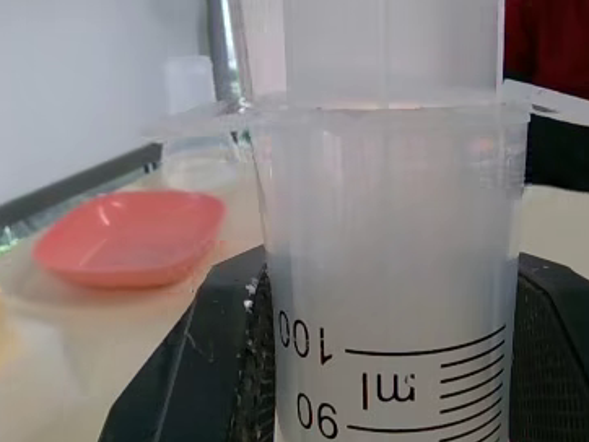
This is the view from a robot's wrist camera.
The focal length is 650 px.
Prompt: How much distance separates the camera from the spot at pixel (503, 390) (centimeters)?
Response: 8.2 centimeters

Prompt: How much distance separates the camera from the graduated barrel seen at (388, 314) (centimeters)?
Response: 7.6 centimeters

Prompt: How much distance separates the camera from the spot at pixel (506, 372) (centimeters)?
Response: 8.1 centimeters

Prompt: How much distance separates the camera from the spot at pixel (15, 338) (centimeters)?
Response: 34.4 centimeters

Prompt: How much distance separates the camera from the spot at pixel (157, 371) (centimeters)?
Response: 6.9 centimeters

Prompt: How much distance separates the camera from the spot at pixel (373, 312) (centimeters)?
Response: 7.6 centimeters

